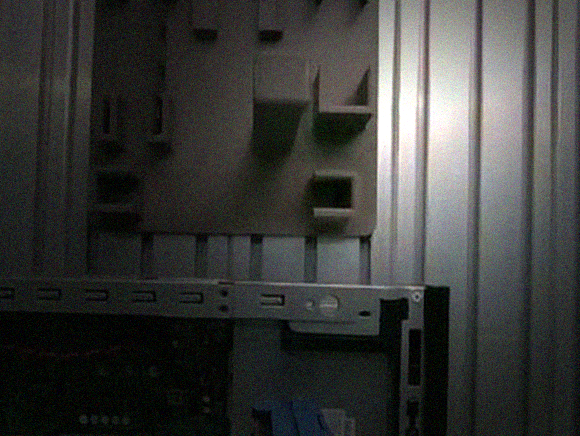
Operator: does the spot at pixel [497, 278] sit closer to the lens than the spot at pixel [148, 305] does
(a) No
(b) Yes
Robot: (a)
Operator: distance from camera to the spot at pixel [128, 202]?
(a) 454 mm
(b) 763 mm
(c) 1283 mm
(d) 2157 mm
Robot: (a)
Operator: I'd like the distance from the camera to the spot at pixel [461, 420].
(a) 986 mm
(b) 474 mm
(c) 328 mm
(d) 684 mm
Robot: (b)
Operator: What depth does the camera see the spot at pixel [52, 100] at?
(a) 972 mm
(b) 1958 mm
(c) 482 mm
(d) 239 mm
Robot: (c)
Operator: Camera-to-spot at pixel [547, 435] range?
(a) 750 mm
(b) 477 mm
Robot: (b)
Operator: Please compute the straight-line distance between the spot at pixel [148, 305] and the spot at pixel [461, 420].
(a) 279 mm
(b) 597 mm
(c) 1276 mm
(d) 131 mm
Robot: (a)
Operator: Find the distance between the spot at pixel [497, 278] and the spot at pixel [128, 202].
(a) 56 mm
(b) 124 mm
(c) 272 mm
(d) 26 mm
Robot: (c)
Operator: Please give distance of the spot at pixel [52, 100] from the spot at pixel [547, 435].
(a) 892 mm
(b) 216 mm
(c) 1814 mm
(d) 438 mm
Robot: (d)
